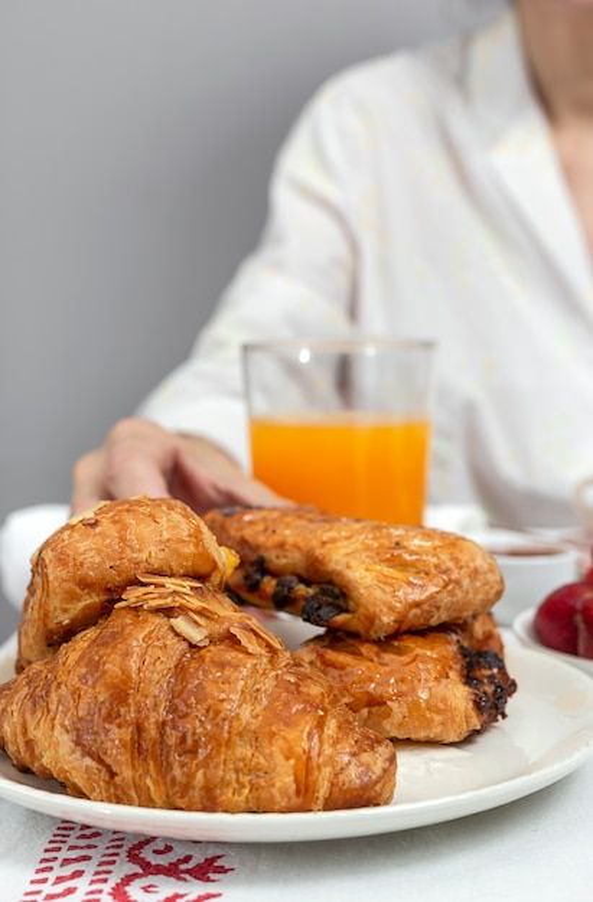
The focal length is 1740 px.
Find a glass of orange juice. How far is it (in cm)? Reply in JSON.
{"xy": [342, 424], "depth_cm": 88.3}
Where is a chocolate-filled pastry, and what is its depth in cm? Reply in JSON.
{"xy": [355, 571], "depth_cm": 60.0}
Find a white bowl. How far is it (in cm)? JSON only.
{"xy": [527, 568], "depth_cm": 78.6}
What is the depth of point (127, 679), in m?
0.537
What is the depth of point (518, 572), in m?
0.786
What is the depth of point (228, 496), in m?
0.783
